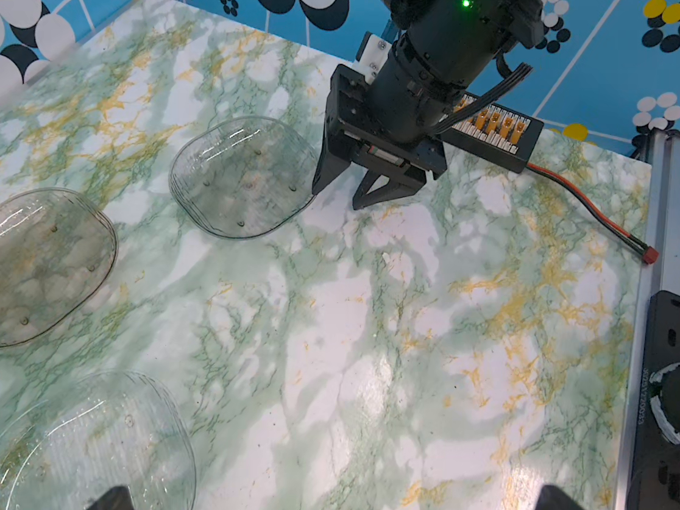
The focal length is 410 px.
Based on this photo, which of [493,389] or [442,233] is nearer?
[493,389]

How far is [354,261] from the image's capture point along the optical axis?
394 mm

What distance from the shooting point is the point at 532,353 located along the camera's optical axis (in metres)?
0.356

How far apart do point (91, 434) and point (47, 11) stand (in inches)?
20.87

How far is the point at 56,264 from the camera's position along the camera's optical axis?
37.4 centimetres

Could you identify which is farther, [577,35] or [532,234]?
[577,35]

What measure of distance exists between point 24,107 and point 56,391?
1.134 feet

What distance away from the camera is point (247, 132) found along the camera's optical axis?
1.556ft

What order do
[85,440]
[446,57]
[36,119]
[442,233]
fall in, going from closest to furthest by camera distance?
[446,57] → [85,440] → [442,233] → [36,119]

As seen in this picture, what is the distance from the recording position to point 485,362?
35.0cm

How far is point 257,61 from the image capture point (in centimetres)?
54.2

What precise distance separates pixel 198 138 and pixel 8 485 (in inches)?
13.43

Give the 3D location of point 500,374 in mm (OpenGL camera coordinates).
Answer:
(135, -95, -345)

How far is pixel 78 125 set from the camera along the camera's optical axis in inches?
18.45

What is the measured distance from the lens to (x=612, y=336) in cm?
36.9

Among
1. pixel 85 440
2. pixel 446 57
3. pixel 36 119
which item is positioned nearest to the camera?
pixel 446 57

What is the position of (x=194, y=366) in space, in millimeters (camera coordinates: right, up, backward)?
(-121, -87, -332)

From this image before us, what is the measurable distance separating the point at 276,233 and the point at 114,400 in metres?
0.196

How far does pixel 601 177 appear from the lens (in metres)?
0.468

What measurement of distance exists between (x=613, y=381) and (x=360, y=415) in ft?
0.705

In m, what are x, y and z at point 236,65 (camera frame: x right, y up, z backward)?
(-0.134, 0.228, -0.537)

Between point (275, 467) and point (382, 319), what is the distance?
0.145 meters

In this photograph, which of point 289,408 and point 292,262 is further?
point 292,262
